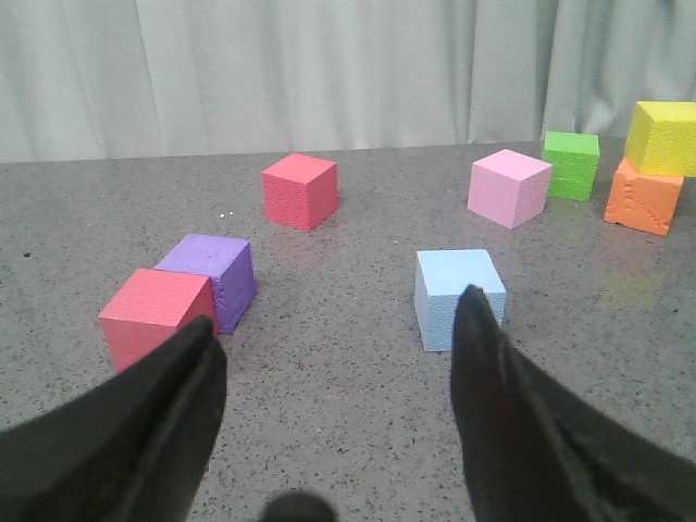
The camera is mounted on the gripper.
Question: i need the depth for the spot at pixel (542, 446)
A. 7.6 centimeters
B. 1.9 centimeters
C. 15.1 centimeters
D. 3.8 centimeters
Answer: A

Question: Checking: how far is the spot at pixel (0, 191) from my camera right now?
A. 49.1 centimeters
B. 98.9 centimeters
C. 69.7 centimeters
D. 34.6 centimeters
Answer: C

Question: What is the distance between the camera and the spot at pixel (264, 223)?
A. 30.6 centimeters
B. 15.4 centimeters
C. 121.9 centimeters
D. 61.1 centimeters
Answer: D

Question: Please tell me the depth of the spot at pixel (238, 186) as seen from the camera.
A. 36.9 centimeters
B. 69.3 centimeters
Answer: B

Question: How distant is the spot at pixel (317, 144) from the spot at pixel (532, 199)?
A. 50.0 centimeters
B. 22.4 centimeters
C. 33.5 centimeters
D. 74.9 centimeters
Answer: C

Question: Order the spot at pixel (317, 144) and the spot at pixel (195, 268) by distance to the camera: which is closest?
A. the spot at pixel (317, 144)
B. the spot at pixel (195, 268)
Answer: B

